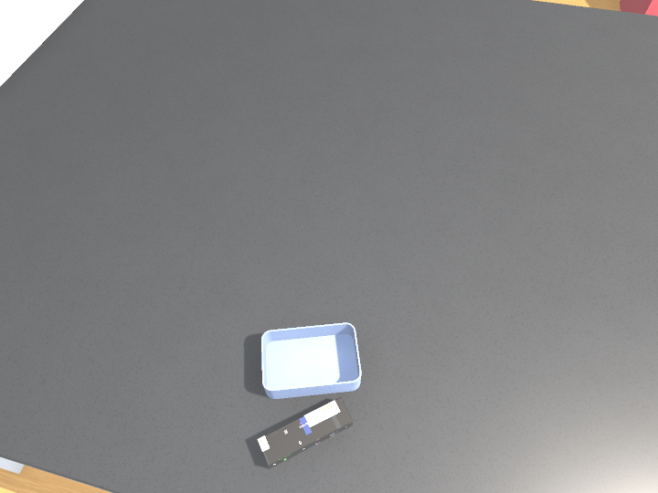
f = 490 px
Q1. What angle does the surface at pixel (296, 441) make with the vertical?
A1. 90 degrees

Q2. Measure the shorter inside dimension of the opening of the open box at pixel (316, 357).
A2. 72 millimeters

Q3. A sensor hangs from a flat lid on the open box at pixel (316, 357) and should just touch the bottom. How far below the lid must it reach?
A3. 30 millimeters

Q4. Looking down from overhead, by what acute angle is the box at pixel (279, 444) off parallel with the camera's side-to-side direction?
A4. 27 degrees

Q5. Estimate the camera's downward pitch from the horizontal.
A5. 56 degrees

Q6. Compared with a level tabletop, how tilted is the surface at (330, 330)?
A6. 89 degrees

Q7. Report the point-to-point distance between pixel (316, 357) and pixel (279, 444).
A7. 117 millimeters

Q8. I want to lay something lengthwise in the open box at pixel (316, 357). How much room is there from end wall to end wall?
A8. 113 millimeters

